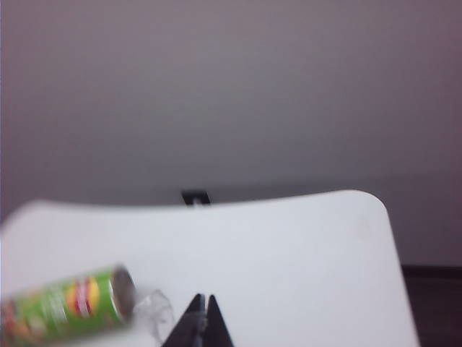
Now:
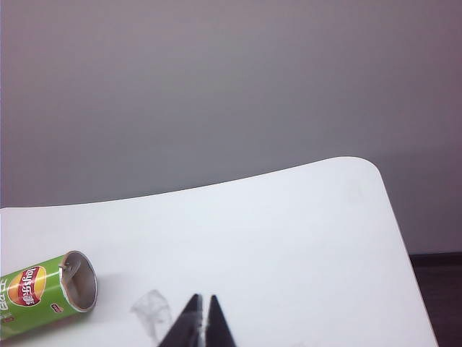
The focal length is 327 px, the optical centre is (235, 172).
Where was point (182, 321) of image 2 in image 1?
on the gripper
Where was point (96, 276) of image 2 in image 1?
[135, 287]
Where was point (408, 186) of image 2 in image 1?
[409, 206]
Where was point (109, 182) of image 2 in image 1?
[127, 181]
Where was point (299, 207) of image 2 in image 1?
[313, 239]
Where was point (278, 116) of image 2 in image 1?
[293, 135]
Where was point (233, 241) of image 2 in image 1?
[255, 265]
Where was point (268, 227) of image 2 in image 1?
[286, 255]
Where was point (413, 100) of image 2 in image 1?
[420, 131]
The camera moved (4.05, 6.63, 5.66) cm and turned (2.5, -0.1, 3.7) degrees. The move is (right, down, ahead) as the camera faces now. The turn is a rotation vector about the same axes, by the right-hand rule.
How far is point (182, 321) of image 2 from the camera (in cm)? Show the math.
Same point in image 1: it moves with the camera, so can't triangulate
Estimated depth ≈ 8.4 cm
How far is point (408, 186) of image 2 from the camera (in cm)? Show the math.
Same point in image 1: (409, 206)
Lens distortion: small
Corrected for the turn = (409, 206) rotated by (-2.5, 0.1, -3.7) degrees = (413, 209)
Parallax in y = 209 - 186 = 23 px
Pixels from centre = 209 - 172 = 37 px
Depth = (focal length * move down - pixels from centre * move ahead) / parallax = (327 * 6.63 - 37 * 5.66) / 23 = (2168.01 - 209.42) / 23 = 1958.59 / 23 = 85.2 cm
